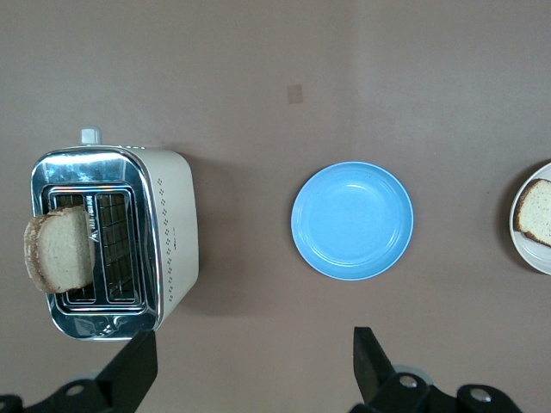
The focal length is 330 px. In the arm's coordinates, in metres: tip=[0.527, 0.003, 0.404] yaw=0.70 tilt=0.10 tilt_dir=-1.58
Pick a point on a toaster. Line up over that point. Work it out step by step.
Toaster: at (134, 189)
Where the gripper would land: (288, 206)
Gap right in the picture ≈ -0.175 m
Gap up in the picture ≈ 0.051 m
Picture right, in the arm's axes = (cos(yaw), sin(yaw)) = (cos(0.70), sin(0.70)) = (0.765, 0.644)
Picture up, in the arm's axes = (-sin(yaw), cos(yaw)) = (-0.644, 0.765)
Move = gap right × picture right + gap up × picture up = -0.175 × (0.765, 0.644) + 0.051 × (-0.644, 0.765) = (-0.167, -0.074) m
New position = tip + move = (0.527, 0.003) + (-0.167, -0.074) = (0.360, -0.071) m
Length of the move = √((-0.167)² + (-0.074)²) = 0.183 m
Already lined up (within 0.02 m)? 0.183 ≥ 0.02, so no
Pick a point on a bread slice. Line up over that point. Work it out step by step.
Bread slice: at (60, 257)
Where the gripper would land: (288, 206)
Gap right in the picture ≈ -0.259 m
Gap up in the picture ≈ -0.025 m
Picture right, in the arm's axes = (cos(yaw), sin(yaw)) = (cos(0.70), sin(0.70)) = (0.765, 0.644)
Picture up, in the arm's axes = (-sin(yaw), cos(yaw)) = (-0.644, 0.765)
Move = gap right × picture right + gap up × picture up = -0.259 × (0.765, 0.644) + (-0.025) × (-0.644, 0.765) = (-0.182, -0.186) m
New position = tip + move = (0.527, 0.003) + (-0.182, -0.186) = (0.345, -0.183) m
Length of the move = √((-0.182)² + (-0.186)²) = 0.260 m
Already lined up (within 0.02 m)? 0.260 ≥ 0.02, so no
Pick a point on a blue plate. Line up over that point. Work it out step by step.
Blue plate: at (353, 211)
Where the gripper would land: (288, 206)
Gap right in the picture ≈ 0.109 m
Gap up in the picture ≈ -0.008 m
Picture right, in the arm's axes = (cos(yaw), sin(yaw)) = (cos(0.70), sin(0.70)) = (0.765, 0.644)
Picture up, in the arm's axes = (-sin(yaw), cos(yaw)) = (-0.644, 0.765)
Move = gap right × picture right + gap up × picture up = 0.109 × (0.765, 0.644) + (-0.008) × (-0.644, 0.765) = (0.089, 0.064) m
New position = tip + move = (0.527, 0.003) + (0.089, 0.064) = (0.616, 0.067) m
Length of the move = √(0.089² + 0.064²) = 0.110 m
Already lined up (within 0.02 m)? 0.110 ≥ 0.02, so no
